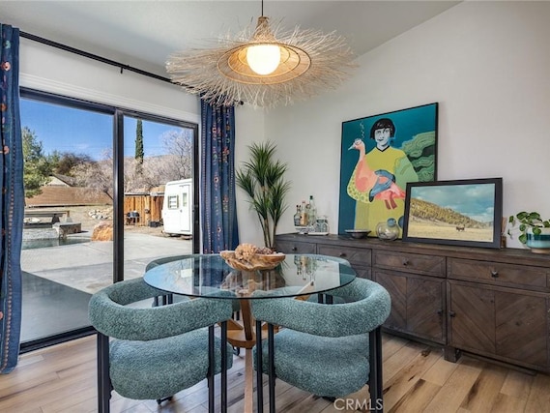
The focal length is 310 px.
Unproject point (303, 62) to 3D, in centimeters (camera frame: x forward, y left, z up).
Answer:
(165, -15, 77)

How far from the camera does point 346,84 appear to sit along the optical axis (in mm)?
3214

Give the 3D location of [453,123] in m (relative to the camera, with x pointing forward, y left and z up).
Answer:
(2.54, -1.44, 0.67)

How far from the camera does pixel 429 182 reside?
259 cm

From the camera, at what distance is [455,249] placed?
2.23 meters

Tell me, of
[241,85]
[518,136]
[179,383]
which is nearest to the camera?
[179,383]

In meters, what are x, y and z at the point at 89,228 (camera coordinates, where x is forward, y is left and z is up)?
(2.68, 1.66, -0.20)

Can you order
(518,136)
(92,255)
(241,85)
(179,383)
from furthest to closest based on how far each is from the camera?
(92,255) → (518,136) → (241,85) → (179,383)

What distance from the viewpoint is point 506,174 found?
231 cm

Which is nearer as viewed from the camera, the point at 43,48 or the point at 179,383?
the point at 179,383

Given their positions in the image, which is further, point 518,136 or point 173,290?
point 518,136

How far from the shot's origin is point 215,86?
1.84m

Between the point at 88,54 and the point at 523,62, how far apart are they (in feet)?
10.9

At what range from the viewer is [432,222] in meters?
2.54

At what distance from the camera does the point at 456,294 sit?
218 cm

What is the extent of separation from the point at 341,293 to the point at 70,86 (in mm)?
2636

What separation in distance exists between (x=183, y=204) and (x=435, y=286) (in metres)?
2.48

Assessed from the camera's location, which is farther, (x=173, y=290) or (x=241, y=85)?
(x=241, y=85)

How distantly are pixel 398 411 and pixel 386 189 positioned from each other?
5.84 feet

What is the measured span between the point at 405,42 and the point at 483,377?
8.83ft

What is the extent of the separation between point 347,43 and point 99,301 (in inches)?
113

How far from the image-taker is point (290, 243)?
3212 millimetres

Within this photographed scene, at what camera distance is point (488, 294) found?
2.06 m
